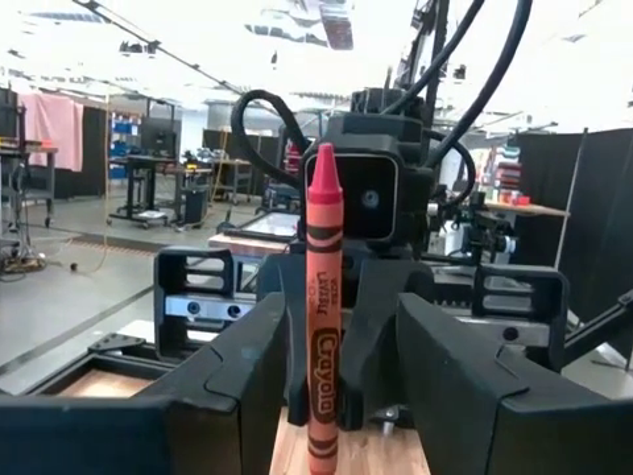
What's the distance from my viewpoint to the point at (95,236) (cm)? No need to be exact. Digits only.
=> 489
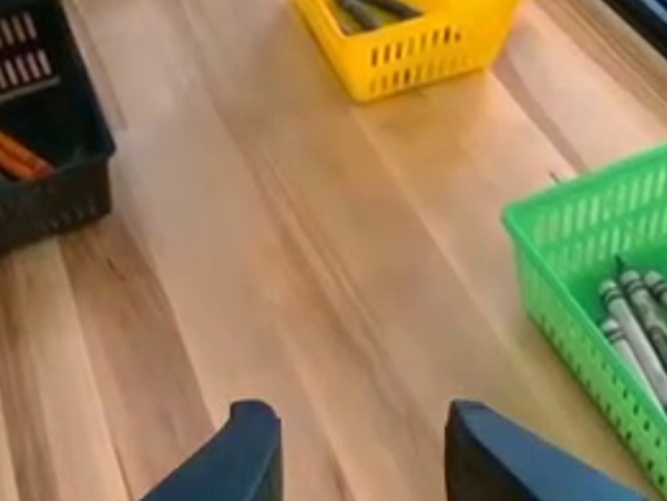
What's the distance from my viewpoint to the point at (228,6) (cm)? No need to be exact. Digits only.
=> 56
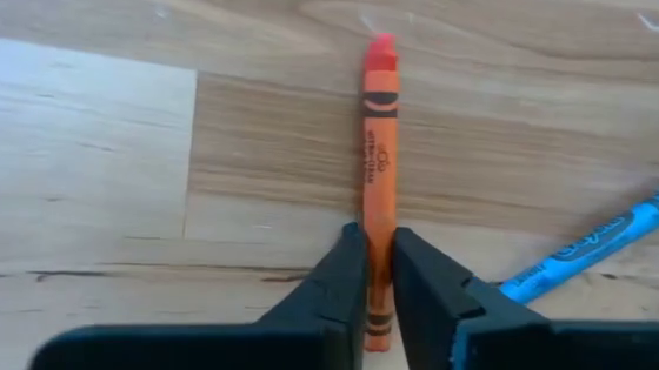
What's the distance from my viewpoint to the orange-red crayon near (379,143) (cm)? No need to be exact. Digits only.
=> 10
